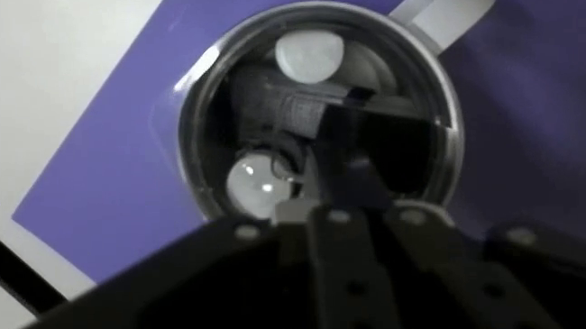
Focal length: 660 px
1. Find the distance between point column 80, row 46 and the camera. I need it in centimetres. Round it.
Looks like 29 cm.
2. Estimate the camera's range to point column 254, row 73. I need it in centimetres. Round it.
Depth: 21 cm.
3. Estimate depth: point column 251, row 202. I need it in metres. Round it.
I'd say 0.21 m.
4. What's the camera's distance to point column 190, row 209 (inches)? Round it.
The camera is 12 in from point column 190, row 209.
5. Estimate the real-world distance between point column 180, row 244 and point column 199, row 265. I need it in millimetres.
Best guess: 8 mm.
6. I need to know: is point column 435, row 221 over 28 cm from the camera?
No.
